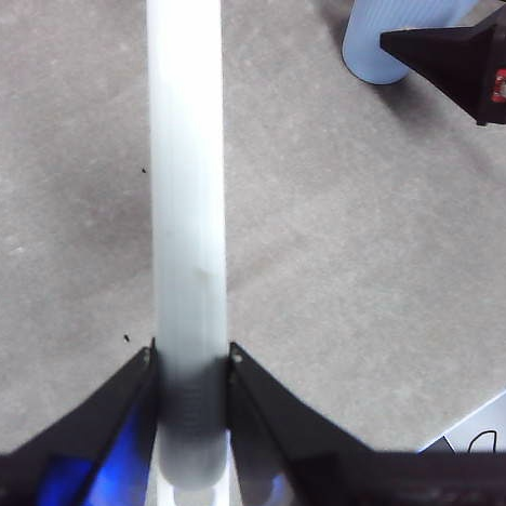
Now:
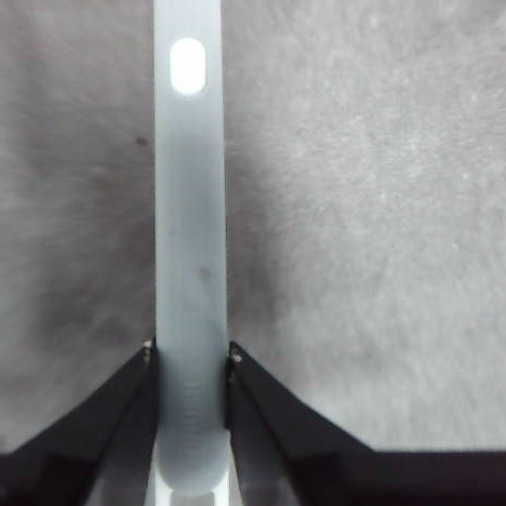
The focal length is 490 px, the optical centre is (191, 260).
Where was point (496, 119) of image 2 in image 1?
[333, 93]
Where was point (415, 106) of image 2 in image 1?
[285, 102]
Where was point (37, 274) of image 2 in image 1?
[115, 254]
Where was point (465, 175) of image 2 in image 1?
[324, 130]
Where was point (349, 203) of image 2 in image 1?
[265, 166]
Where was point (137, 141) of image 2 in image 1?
[142, 171]
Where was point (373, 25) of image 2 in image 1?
[248, 65]
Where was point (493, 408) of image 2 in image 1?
[374, 246]
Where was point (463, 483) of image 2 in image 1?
on the gripper
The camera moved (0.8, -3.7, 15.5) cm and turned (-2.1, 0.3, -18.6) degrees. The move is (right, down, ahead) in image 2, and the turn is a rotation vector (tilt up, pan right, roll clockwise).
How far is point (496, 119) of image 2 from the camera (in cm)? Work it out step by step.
Match in image 1: (333, 93)
Lens distortion: small
Corrected for the turn = (333, 93) rotated by (2.1, -0.3, 18.6) degrees = (381, 128)
Parallax in x = 381 - 496 = -115 px
Pixels from centre = 381 - 191 = 190 px
Depth = (focal length × move right - pixels from centre × move ahead) / parallax = (490 × 0.8 - 190 × 15.5) / (-115) = (392 - 2945) / (-115) = -2553 / (-115) = 22.2 cm
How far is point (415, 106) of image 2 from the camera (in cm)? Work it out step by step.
Match in image 1: (285, 102)
Lens distortion: small
Corrected for the turn = (285, 102) rotated by (2.1, -0.3, 18.6) degrees = (332, 121)
Parallax in x = 332 - 415 = -83 px
Pixels from centre = 332 - 191 = 141 px
Depth = (focal length × move right - pixels from centre × move ahead) / parallax = (490 × 0.8 - 141 × 15.5) / (-83) = (392 - 2185.5) / (-83) = -1793.5 / (-83) = 21.6 cm
